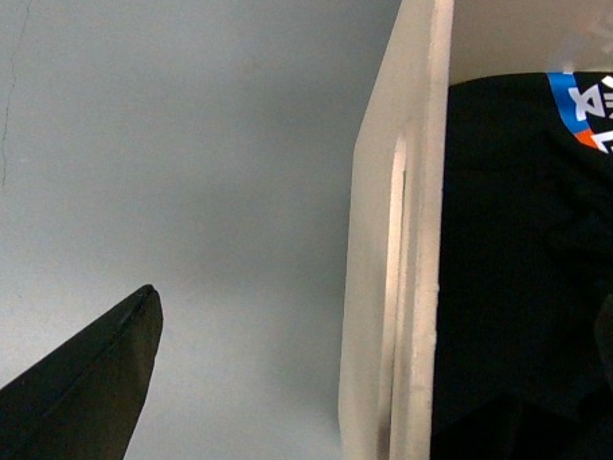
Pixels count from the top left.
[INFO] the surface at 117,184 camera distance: 29.0cm
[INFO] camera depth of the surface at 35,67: 29.3cm
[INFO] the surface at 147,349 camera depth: 9.6cm
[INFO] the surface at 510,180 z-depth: 24.8cm
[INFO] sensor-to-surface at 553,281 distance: 24.4cm
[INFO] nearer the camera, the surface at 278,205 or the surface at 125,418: the surface at 125,418
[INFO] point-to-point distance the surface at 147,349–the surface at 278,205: 19.5cm
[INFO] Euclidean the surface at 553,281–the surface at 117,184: 22.5cm
